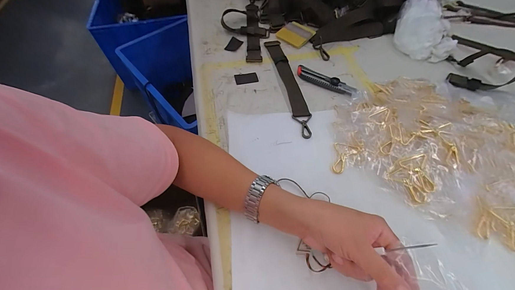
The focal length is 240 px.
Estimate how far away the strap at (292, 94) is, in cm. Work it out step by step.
Edges: (268, 41), (310, 137)
Physical size: about 24.7 cm
Size in pixels = sqrt((310 - 268)^2 + (137 - 41)^2) = 105 px
Distance from the camera = focal length * physical size / size in pixels = 240 * 24.7 / 105 = 56.5 cm
